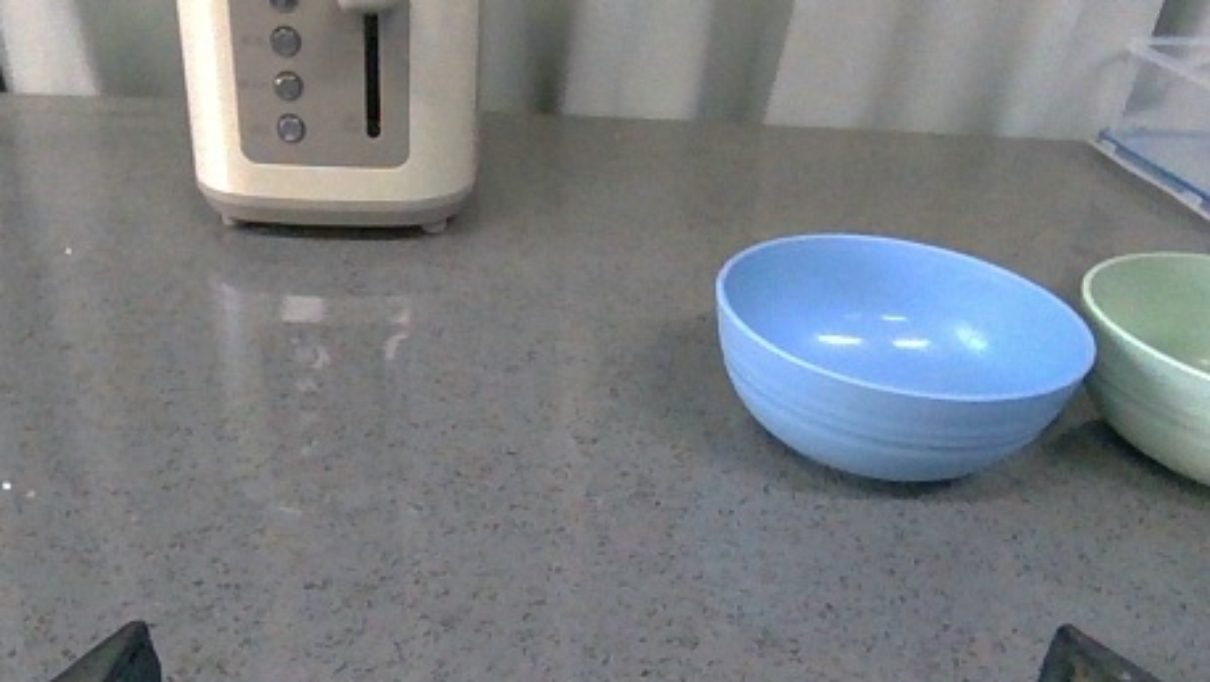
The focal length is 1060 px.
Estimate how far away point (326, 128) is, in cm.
52.3
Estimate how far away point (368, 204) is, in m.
0.55
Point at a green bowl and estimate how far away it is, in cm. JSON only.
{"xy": [1192, 379], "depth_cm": 35.5}
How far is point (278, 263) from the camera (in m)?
0.54
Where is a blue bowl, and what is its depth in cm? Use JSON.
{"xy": [904, 360], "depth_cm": 43.3}
